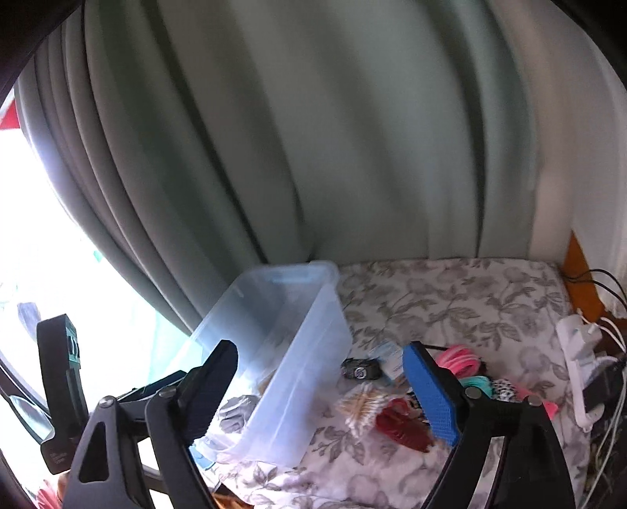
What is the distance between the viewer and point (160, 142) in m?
0.326

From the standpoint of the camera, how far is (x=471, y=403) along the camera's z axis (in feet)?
0.203

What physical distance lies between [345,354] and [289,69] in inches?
19.80

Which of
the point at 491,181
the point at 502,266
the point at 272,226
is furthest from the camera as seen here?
the point at 272,226

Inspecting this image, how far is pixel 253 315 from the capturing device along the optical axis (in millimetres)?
461

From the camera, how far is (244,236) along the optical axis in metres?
0.524

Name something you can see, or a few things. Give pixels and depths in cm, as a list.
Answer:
- red comb [404,427]: 25.6 cm

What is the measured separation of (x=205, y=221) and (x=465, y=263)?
55.0 cm

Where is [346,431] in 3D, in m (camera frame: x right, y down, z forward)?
(0.042, 0.226, 0.296)

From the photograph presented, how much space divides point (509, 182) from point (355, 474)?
506mm

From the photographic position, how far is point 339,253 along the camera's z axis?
1.940 ft

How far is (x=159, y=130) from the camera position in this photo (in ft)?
1.048

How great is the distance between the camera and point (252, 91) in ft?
1.127

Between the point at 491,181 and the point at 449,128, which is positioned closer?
the point at 449,128

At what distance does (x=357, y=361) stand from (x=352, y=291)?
21.0 cm

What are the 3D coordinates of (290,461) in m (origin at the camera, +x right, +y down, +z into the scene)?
(-0.038, 0.264, 0.265)

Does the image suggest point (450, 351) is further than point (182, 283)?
No

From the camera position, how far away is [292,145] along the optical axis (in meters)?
0.403
